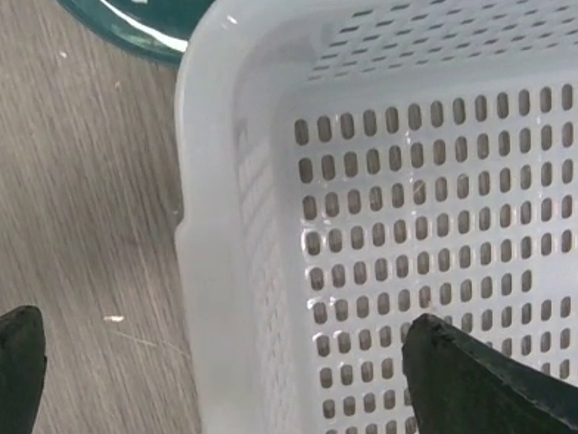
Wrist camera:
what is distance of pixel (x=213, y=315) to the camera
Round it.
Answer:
Approximately 17 cm.
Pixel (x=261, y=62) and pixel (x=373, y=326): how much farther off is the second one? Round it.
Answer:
Approximately 12 cm.
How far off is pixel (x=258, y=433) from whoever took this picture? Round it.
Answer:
Approximately 18 cm.
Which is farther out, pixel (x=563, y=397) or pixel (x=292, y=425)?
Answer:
Pixel (x=292, y=425).
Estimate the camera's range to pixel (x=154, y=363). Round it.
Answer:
Approximately 28 cm.
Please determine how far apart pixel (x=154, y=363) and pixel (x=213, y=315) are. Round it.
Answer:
Approximately 12 cm.
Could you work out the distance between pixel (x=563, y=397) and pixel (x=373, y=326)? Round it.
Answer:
Approximately 20 cm.
